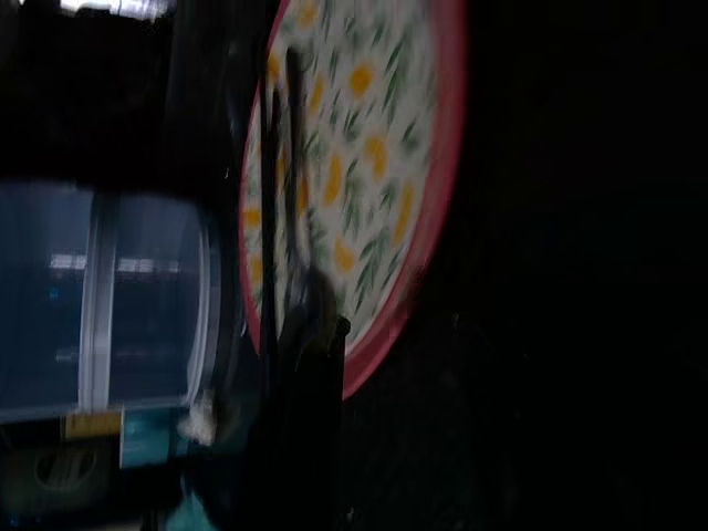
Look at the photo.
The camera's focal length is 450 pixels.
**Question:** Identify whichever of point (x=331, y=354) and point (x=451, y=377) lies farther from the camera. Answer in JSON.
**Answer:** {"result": "point (x=451, y=377)"}

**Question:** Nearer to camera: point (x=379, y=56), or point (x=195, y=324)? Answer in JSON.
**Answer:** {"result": "point (x=379, y=56)"}

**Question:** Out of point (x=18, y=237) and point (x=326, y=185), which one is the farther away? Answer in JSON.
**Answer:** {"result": "point (x=18, y=237)"}

